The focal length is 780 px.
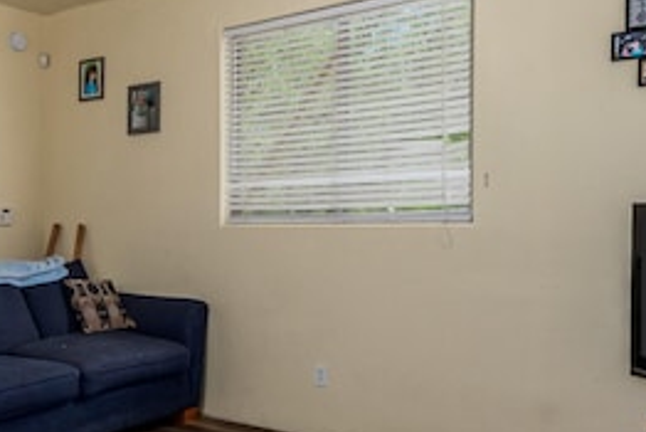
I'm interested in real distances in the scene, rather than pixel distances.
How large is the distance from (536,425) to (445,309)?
2.11 feet

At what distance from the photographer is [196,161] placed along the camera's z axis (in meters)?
4.66

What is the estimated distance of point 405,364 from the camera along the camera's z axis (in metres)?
3.93

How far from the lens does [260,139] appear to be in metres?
4.50

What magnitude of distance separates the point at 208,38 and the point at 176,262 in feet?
4.46

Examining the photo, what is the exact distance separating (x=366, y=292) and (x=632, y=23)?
1650 millimetres

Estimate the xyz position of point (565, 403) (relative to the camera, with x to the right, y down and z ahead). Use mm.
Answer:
(1011, 809, 3524)

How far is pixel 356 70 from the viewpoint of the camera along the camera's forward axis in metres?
4.19

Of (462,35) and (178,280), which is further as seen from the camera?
(178,280)

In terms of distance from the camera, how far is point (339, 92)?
4.24 metres

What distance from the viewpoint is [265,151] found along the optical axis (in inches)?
176

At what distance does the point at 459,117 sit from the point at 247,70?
1315 mm

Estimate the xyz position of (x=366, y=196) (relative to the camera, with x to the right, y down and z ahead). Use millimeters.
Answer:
(202, -96, 4147)

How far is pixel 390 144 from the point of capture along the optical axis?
4.09 m

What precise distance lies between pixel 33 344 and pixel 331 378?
5.42 ft

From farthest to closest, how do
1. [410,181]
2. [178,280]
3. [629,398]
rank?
[178,280] → [410,181] → [629,398]

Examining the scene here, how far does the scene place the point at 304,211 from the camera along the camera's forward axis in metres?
4.33

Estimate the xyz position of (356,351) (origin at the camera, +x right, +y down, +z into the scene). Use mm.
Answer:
(156, 705, 4082)

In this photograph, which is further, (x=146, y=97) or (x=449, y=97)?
(x=146, y=97)

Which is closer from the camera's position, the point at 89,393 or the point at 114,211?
the point at 89,393

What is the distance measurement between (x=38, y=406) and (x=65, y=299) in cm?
120

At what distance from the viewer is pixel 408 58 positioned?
13.2 ft

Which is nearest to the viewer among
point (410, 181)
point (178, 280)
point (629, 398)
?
point (629, 398)
